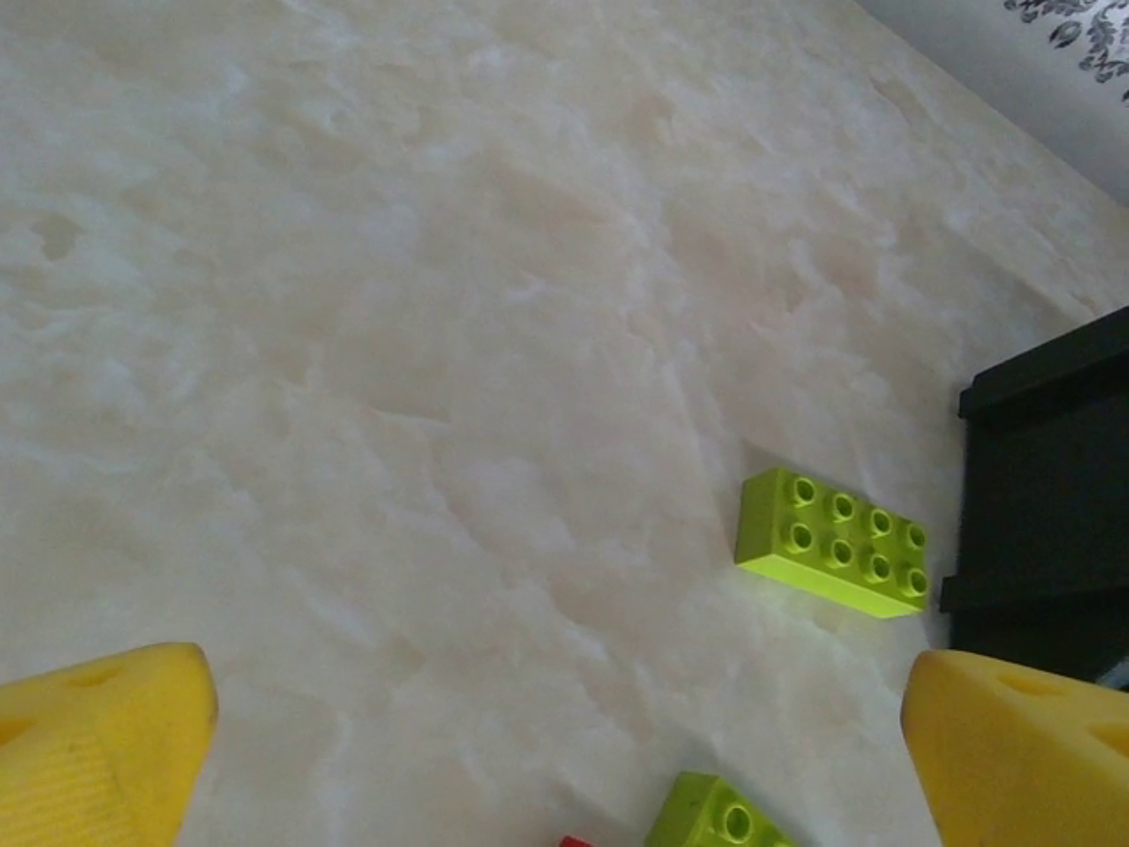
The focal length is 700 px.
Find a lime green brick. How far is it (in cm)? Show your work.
Location: (808, 537)
Edge pixels: (742, 510), (926, 577)
Apparent size = sqrt((926 - 742)**2 + (577 - 510)**2) = 196 px
True size ~ 6.6 cm
Depth = focal length * true size / apparent size = 700 * 6.6 / 196 = 23.6 cm
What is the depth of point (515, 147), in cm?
26.1
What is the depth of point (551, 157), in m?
0.27
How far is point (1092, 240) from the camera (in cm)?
40.9
